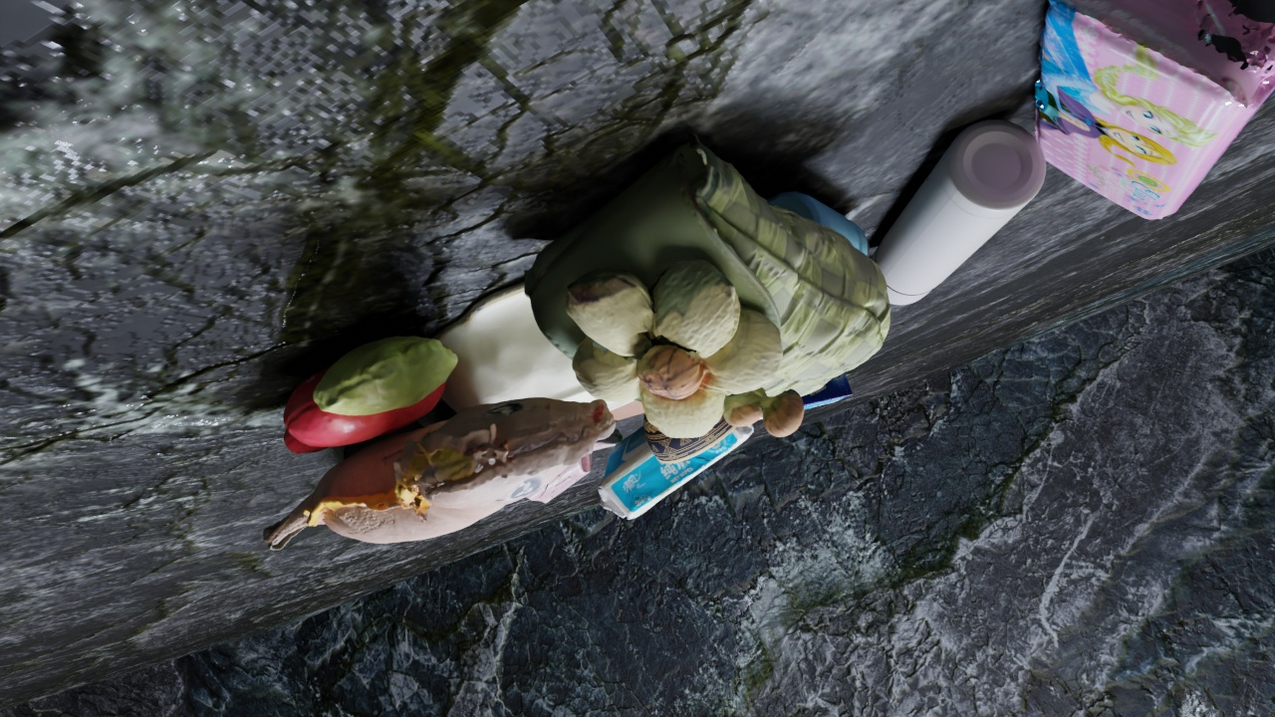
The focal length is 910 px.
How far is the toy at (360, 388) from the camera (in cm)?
50.3
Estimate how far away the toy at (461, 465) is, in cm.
47.0
